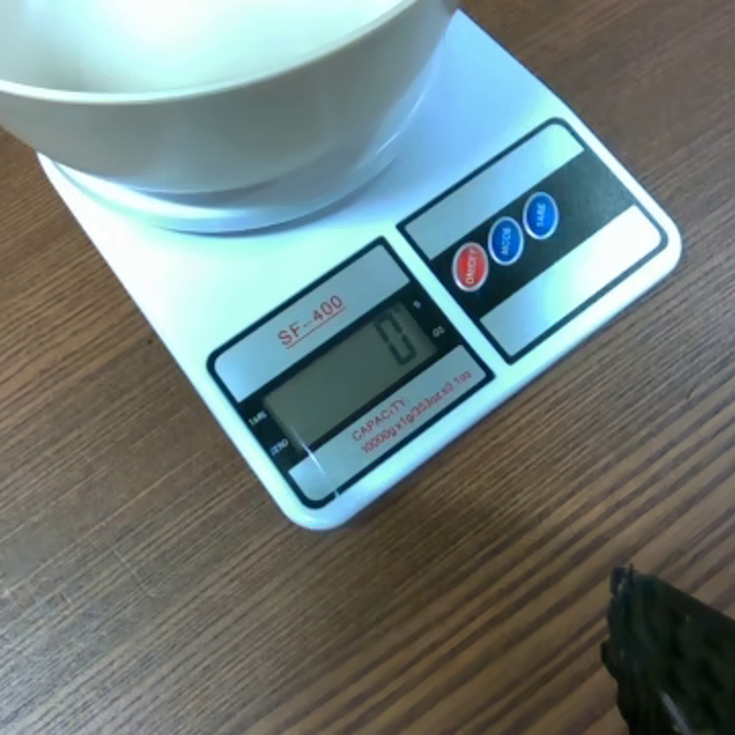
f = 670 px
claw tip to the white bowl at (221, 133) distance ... 10.0 centimetres
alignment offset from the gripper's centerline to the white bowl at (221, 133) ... 1.9 centimetres to the left, 5.5 centimetres up
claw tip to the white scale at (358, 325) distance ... 11.6 centimetres
